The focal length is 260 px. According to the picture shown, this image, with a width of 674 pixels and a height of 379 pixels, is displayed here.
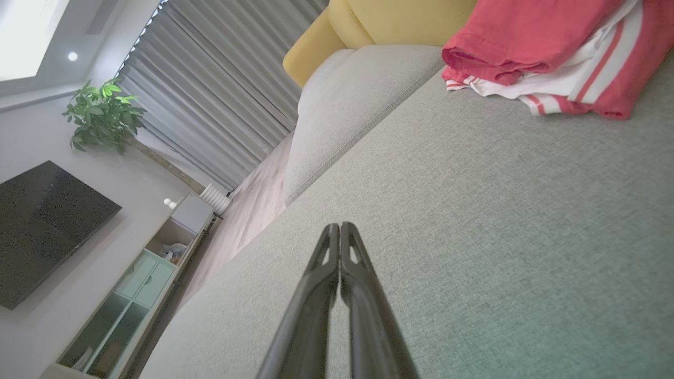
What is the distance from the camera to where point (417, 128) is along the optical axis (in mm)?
299

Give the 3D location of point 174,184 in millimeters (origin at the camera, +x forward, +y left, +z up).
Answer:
(3276, 2079, 331)

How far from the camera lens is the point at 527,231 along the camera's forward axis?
14.6 cm

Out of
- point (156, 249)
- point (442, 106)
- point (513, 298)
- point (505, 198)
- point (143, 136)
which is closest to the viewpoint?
point (513, 298)

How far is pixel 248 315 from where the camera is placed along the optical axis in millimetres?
304

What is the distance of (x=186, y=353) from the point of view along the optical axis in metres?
0.376

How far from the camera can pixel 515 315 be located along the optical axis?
12.9 centimetres

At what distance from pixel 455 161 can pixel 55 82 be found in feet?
13.683

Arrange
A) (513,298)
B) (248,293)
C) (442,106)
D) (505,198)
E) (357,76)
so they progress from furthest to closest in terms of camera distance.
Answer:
(357,76) → (248,293) → (442,106) → (505,198) → (513,298)

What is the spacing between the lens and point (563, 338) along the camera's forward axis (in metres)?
0.112

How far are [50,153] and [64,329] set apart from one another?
1.697 meters

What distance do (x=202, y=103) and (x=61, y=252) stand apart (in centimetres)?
236.1

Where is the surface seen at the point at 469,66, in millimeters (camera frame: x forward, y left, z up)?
(259, -134, 147)

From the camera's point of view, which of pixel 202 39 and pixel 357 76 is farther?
pixel 202 39

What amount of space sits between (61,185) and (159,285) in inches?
49.40

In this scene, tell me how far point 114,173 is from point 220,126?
1.408 metres

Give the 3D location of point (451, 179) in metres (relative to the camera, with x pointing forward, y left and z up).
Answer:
(0.209, -0.091, 0.025)

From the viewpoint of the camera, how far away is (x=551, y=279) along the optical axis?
0.416ft

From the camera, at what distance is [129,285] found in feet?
6.205

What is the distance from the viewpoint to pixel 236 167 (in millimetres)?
3924

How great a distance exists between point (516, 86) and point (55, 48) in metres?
3.916

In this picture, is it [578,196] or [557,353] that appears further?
[578,196]
